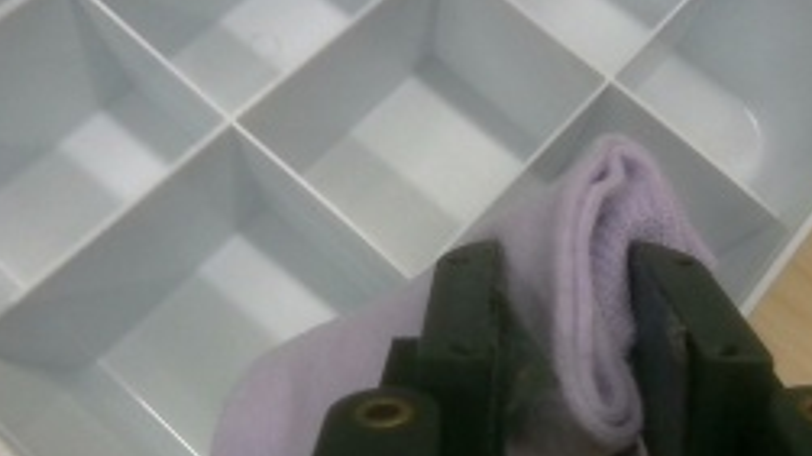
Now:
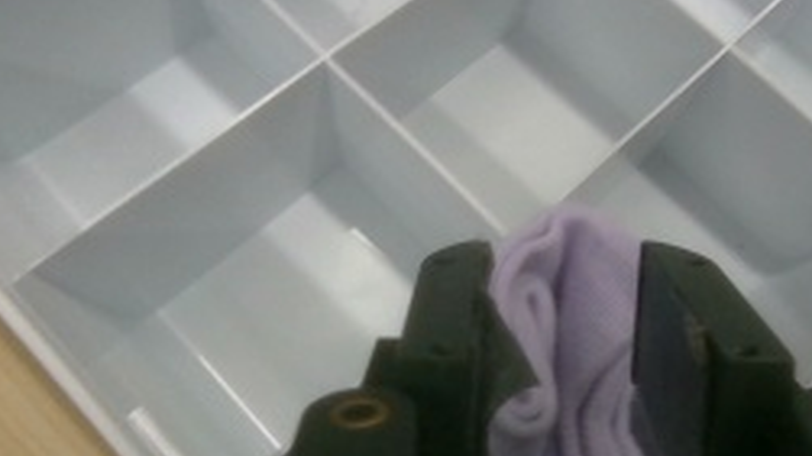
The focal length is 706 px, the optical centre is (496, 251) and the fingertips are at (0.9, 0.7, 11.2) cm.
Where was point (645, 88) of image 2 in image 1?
[546, 115]
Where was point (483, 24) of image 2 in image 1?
[394, 59]
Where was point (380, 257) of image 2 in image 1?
[306, 290]
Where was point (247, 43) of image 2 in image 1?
[166, 99]
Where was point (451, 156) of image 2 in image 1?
[364, 193]
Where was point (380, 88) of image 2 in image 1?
[289, 140]
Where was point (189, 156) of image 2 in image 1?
[125, 210]
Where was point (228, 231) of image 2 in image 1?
[164, 276]
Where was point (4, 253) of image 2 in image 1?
out of view
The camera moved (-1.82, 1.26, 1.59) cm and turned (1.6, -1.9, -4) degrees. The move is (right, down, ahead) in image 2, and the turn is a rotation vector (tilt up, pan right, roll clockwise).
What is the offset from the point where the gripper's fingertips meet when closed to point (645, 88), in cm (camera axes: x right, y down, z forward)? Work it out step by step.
In image 1: (546, 115)
Lens distortion: small
Corrected for the turn = (546, 115) rotated by (-1.6, 1.9, 4) degrees = (578, 140)
Shift in x = 578 - 645 = -67 px
Pixels from centre = 578 - 496 = 82 px
Depth = (focal length * move right - pixels from centre * move ahead) / shift = (706 * (-1.82) - 82 * 1.59) / (-67) = (-1284.92 - 130.38) / (-67) = -1415.3 / (-67) = 21.1 cm
Right of the camera = (x - centre x) * depth / focal length = (645 - 496) * 21.1 / 706 = 4.5 cm
Down from the camera = (y - centre y) * depth / focal length = (88 - 251) * 21.1 / 706 = -4.9 cm
Offset = (right, down, depth) - fingertips = (4.5, -4.9, 21.1) - (0.9, 0.7, 11.2) = (3.6, -5.6, 9.9) cm
Would the fingertips close on that exact spot? no
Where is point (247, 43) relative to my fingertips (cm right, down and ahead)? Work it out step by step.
In image 1: (166, 99)
Lens distortion: small
Corrected for the turn = (166, 99) rotated by (-1.6, 1.9, 4) degrees = (206, 100)
Shift in y = 100 - 43 = 57 px
Pixels from centre = 100 - 251 = -151 px
Depth = (focal length * move down - pixels from centre * move ahead) / shift = (706 * 1.26 - (-151) * 1.59) / 57 = (889.56 - (-240.09)) / 57 = 1129.65 / 57 = 19.8 cm
Right of the camera = (x - centre x) * depth / focal length = (247 - 496) * 19.8 / 706 = -7.0 cm
Down from the camera = (y - centre y) * depth / focal length = (43 - 251) * 19.8 / 706 = -5.8 cm
Offset = (right, down, depth) - fingertips = (-7.0, -5.8, 19.8) - (0.9, 0.7, 11.2) = (-7.9, -6.5, 8.6) cm
Would the fingertips close on that exact spot? no
